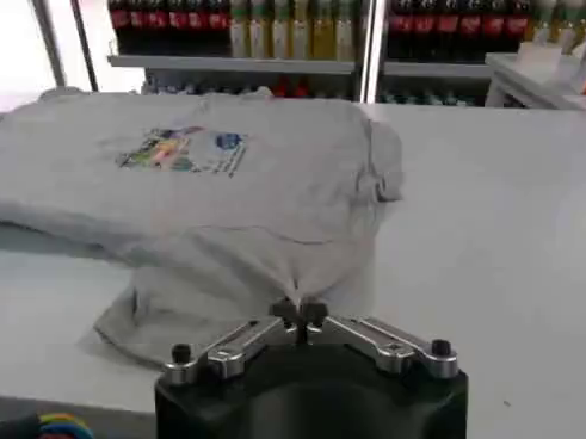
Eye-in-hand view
Which of these is closer to the viewer: the spot at pixel x=100, y=141 or the shirt near x=201, y=179? Format: JSON
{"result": "shirt near x=201, y=179"}
Check which of the spot at pixel x=499, y=124 and the spot at pixel x=7, y=172 is farther from the camera. Format: JSON
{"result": "spot at pixel x=499, y=124"}
When you look at this photo, can you tell me which of the two, the spot at pixel x=67, y=274 or the spot at pixel x=393, y=19, is positioned farther away from the camera that took it? Format: JSON
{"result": "spot at pixel x=393, y=19"}
Let me check the distance from the spot at pixel x=7, y=172 to the shirt near x=201, y=179. (in centimetres) Format: JSON
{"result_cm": 21.4}
What's the camera's distance to the spot at pixel x=23, y=183 in centimetres? Format: JSON
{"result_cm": 39.9}
